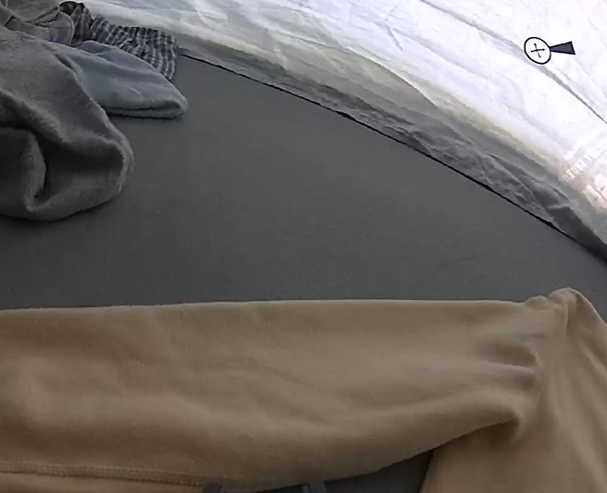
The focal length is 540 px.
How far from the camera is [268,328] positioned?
0.859 ft

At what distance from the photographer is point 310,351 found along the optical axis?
0.844ft

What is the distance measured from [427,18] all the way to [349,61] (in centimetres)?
10.7

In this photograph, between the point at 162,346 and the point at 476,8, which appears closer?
the point at 162,346

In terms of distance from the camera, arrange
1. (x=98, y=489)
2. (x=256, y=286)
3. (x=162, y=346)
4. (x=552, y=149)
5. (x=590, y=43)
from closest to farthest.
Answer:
(x=98, y=489) < (x=162, y=346) < (x=256, y=286) < (x=590, y=43) < (x=552, y=149)

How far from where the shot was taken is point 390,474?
0.714 ft

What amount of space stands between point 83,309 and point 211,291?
7.6 centimetres

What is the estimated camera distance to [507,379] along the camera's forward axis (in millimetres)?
255

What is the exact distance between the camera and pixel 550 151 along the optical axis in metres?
0.522

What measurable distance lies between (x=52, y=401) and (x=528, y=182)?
1.599ft

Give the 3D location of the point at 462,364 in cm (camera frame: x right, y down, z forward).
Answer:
(8.3, 5.8, 26.7)

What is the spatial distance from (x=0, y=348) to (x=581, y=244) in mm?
506

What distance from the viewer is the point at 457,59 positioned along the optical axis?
1.745 feet

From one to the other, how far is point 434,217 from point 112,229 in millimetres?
251

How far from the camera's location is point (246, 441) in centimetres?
19.4

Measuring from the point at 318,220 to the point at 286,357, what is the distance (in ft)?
0.480

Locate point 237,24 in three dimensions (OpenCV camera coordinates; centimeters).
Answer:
(-7.5, -27.6, 62.3)

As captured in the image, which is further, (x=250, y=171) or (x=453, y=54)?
(x=453, y=54)

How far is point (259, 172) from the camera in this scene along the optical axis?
41.3 cm

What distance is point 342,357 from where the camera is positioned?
26.0 centimetres

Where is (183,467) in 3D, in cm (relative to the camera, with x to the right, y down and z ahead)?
(-4.4, 8.0, 18.3)

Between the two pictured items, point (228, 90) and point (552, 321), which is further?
point (228, 90)

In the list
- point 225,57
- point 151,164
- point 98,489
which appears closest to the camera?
point 98,489
